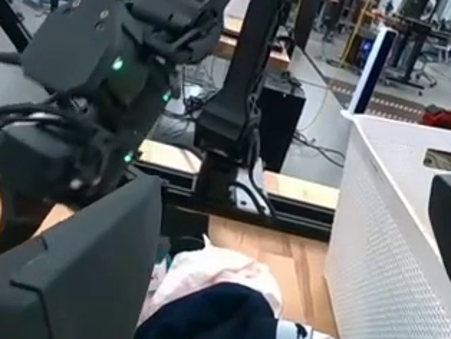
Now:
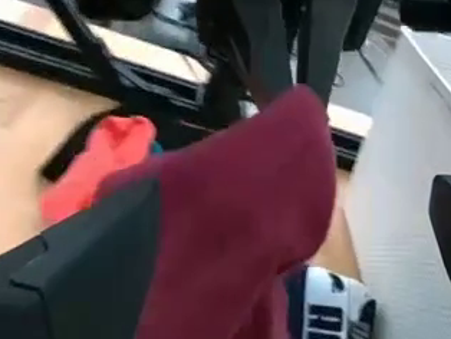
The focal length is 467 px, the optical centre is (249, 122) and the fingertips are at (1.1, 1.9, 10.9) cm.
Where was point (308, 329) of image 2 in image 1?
out of view
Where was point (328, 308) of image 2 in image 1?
out of view
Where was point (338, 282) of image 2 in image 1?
[302, 330]
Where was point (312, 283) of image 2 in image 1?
[281, 333]
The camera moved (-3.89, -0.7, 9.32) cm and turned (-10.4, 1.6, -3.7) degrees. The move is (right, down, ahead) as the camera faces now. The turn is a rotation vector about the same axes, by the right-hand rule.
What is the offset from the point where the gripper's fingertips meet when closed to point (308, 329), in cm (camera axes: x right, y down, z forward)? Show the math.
Match in image 1: out of view, so can't triangulate
Estimated depth ≈ 31.1 cm
Right of the camera = (x - centre x) * depth / focal length = (308 - 249) * 31.1 / 467 = 3.9 cm
Down from the camera = (y - centre y) * depth / focal length = (329 - 122) * 31.1 / 467 = 13.8 cm
From the fingertips = (right, down, depth) - fingertips = (3.9, 13.8, 31.1) - (1.1, 1.9, 10.9) = (2.8, 11.9, 20.2) cm
Would closing now pinch that exact spot? no
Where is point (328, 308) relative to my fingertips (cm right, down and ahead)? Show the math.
Match in image 1: out of view, so can't triangulate
Estimated depth ≈ 31.6 cm
Right of the camera = (x - centre x) * depth / focal length = (328 - 249) * 31.6 / 467 = 5.3 cm
Down from the camera = (y - centre y) * depth / focal length = (308 - 122) * 31.6 / 467 = 12.6 cm
From the fingertips = (right, down, depth) - fingertips = (5.3, 12.6, 31.6) - (1.1, 1.9, 10.9) = (4.2, 10.7, 20.7) cm
Would closing now pinch that exact spot? no
